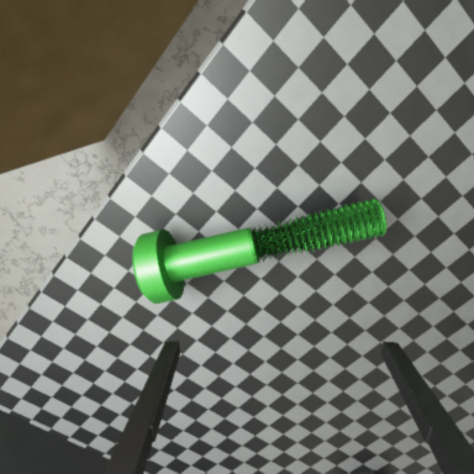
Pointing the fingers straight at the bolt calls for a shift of 1.3 centimetres to the left and 1.6 centimetres up.
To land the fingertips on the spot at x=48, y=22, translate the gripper 21.0 centimetres to the left, 15.2 centimetres up and 27.6 centimetres forward.
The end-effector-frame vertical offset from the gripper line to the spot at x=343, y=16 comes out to 11.6 centimetres up.
